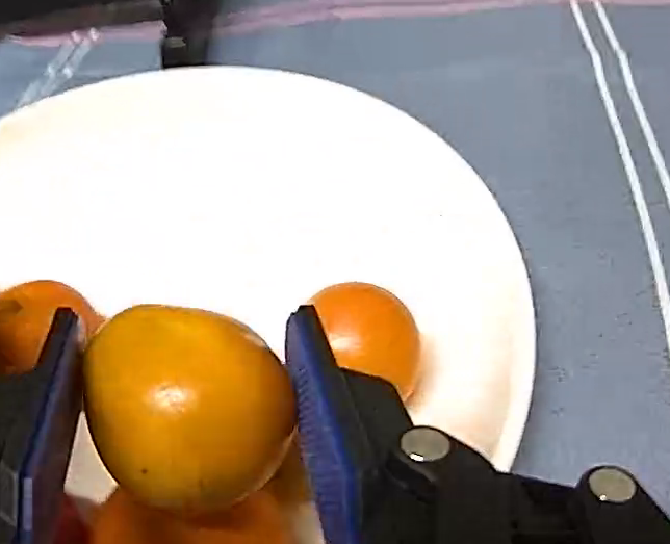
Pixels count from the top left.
In this image, the depth of the surface at column 442, row 82 is roughly 0.277 m.
The surface at column 84, row 113 appears at a camera distance of 0.261 m.
The direct distance between the surface at column 1, row 251 and the surface at column 529, row 167 works out to 0.213 m.
The camera is separated from the surface at column 378, row 351 by 0.163 m.
The camera sees the surface at column 1, row 251 at a depth of 0.237 m.
